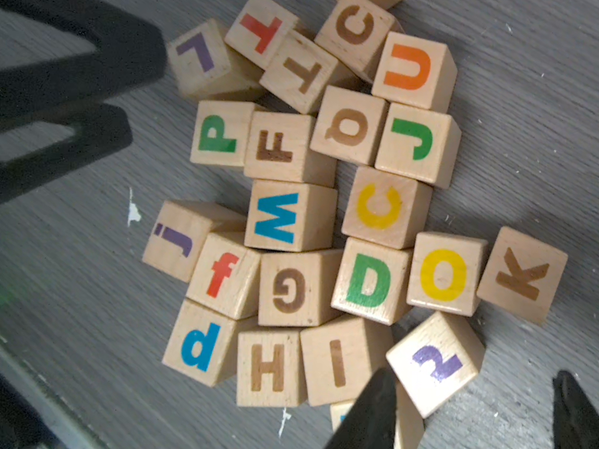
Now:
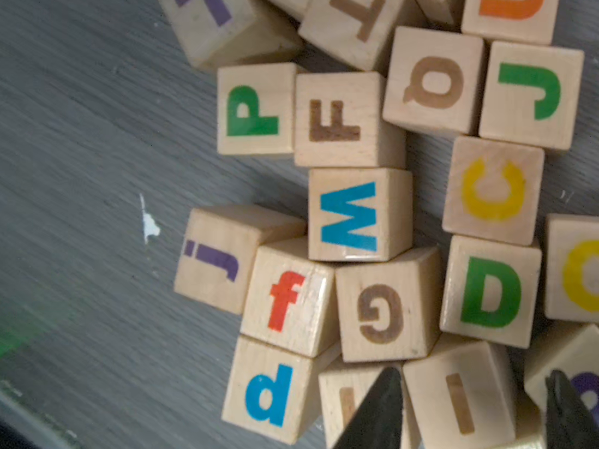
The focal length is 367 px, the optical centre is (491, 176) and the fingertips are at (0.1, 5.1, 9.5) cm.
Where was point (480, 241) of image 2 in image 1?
[366, 243]
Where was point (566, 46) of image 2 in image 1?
[441, 111]
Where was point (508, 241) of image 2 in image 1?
[385, 244]
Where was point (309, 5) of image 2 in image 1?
[269, 64]
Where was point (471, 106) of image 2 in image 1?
[371, 146]
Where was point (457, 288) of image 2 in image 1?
[346, 275]
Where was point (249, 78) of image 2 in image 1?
[219, 110]
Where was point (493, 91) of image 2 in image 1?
[387, 137]
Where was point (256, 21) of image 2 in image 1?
[231, 70]
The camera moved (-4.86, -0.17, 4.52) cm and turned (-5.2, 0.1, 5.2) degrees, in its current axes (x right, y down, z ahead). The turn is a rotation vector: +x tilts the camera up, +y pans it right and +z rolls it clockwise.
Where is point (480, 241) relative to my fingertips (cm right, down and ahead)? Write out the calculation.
In image 1: (366, 243)
Lens distortion: small
With the camera's turn undone = (366, 243) rotated by (5.2, -0.1, -5.2) degrees = (372, 220)
Shift in x = 372 - 480 = -108 px
Pixels from centre = 372 - 491 = -119 px
Depth = (focal length · move right - pixels from centre · move ahead) / shift = (367 · (-4.86) - (-119) · 4.52) / (-108) = (-1783.62 - (-537.88)) / (-108) = -1245.74 / (-108) = 11.5 cm
Right of the camera = (x - centre x) · depth / focal length = (480 - 491) · 11.5 / 367 = -0.3 cm
Down from the camera = (y - centre y) · depth / focal length = (241 - 176) · 11.5 / 367 = 2.0 cm
Offset = (right, down, depth) - fingertips = (-0.3, 2.0, 11.5) - (0.1, 5.1, 9.5) = (-0.4, -3.1, 2.0) cm
Between the fingers? no
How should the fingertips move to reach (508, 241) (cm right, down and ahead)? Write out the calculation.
In image 1: (385, 244)
Lens distortion: small
With the camera's turn undone = (385, 244) rotated by (5.2, -0.1, -5.2) degrees = (391, 219)
Shift in x = 391 - 508 = -117 px
Pixels from centre = 391 - 491 = -100 px
Depth = (focal length · move right - pixels from centre · move ahead) / shift = (367 · (-4.86) - (-100) · 4.52) / (-117) = (-1783.62 - (-452)) / (-117) = -1331.62 / (-117) = 11.4 cm
Right of the camera = (x - centre x) · depth / focal length = (508 - 491) · 11.4 / 367 = 0.5 cm
Down from the camera = (y - centre y) · depth / focal length = (241 - 176) · 11.4 / 367 = 2.0 cm
Offset = (right, down, depth) - fingertips = (0.5, 2.0, 11.4) - (0.1, 5.1, 9.5) = (0.4, -3.1, 1.9) cm
Between the fingers? no
